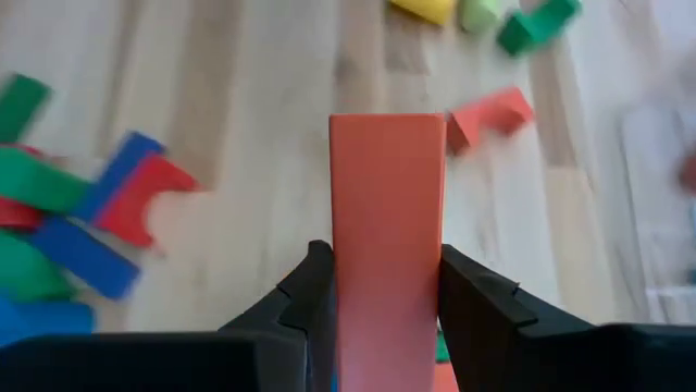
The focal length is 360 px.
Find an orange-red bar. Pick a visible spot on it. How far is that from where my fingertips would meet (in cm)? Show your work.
Where the fingertips would meet: at (389, 257), depth ≈ 10.9 cm
Orange-red bar: at (387, 146), depth ≈ 9.0 cm
Forward = object depth - fingertip depth = 9.0 - 10.9 = -1.9 cm
Right of the fingertips ≈ -0.2 cm
Down from the fingertips ≈ -3.1 cm
Straight-line distance = sqrt(forward^2 + right^2 + down^2) = sqrt((-1.9)^2 + (-0.2)^2 + (-3.1)^2) = 3.6 cm
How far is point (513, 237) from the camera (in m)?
0.274
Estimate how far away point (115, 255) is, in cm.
24.7
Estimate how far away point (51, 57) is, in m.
0.302
